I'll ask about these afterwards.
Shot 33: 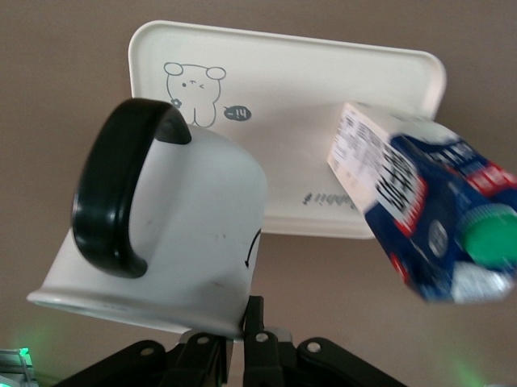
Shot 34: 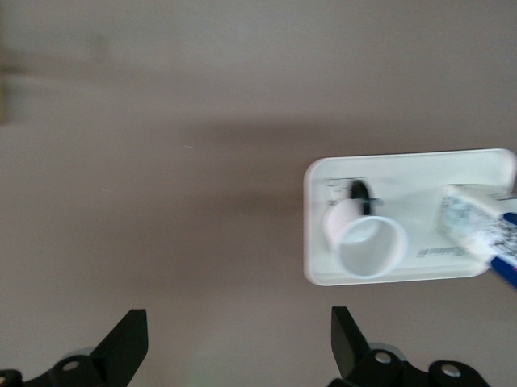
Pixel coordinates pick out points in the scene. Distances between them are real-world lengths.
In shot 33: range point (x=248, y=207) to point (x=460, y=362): 63.5 centimeters
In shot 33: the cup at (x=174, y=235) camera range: 12.0 centimeters
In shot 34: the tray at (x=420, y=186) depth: 47.0 centimeters
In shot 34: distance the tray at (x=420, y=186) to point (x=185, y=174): 35.2 centimeters
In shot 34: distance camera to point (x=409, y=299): 54.6 centimeters
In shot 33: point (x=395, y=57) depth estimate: 31.2 centimeters
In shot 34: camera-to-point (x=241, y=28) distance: 39.2 centimeters
